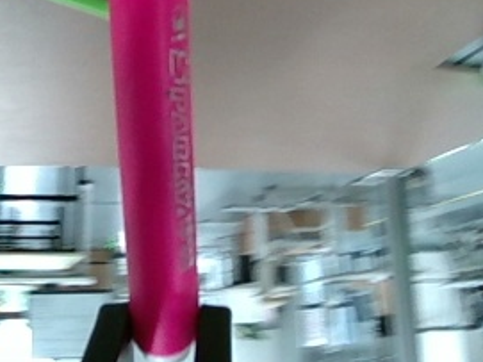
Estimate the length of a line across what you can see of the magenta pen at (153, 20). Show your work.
Physical span ≈ 1.4 cm
Endpoints: (111, 22), (187, 19)
Apparent span = √((187 - 111)² + (22 - 19)²) = 76 px
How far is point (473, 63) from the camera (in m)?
0.736
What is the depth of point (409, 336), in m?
1.370
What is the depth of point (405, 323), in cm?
137.4
